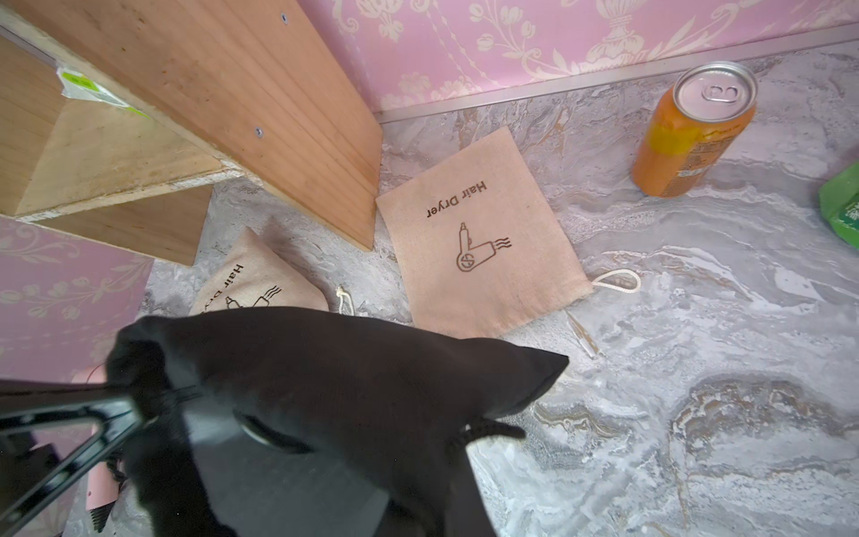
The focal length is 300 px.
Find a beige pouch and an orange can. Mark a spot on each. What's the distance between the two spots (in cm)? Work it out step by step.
Beige pouch: at (490, 267), depth ~ 37.9 cm
Orange can: at (705, 110), depth ~ 23.9 cm
Gap in the image plane ~ 18.5 cm
Depth gap = 37.9 - 23.9 = 14.0 cm
Total distance = sqrt(gap in the image plane**2 + depth gap**2) = sqrt(18.5**2 + 14.0**2) = 23.2 cm
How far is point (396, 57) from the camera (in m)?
0.43
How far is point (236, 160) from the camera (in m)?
0.25
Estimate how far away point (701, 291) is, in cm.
30.2
